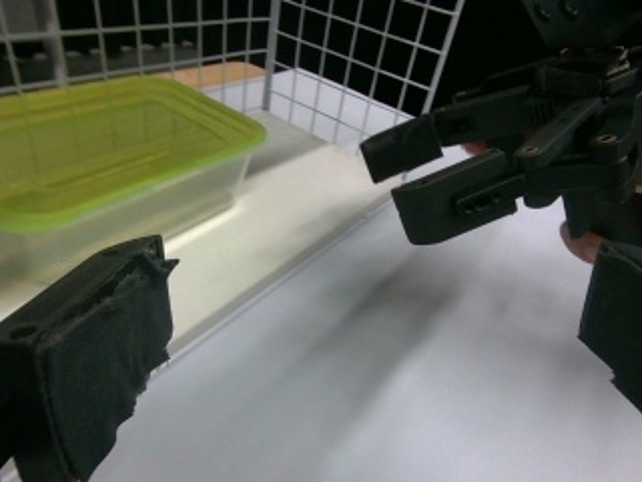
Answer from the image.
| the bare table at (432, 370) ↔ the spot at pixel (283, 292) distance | 9.2 cm. |
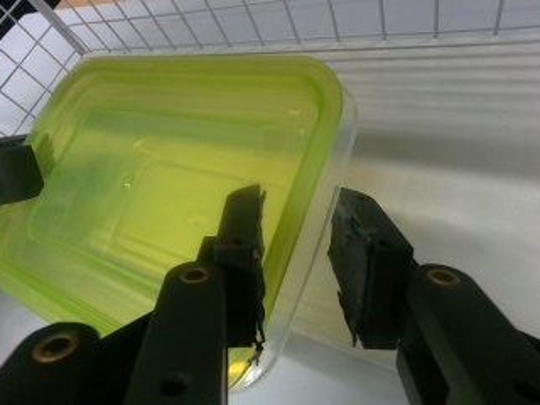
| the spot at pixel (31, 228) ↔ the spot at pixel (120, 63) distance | 8.8 cm. |
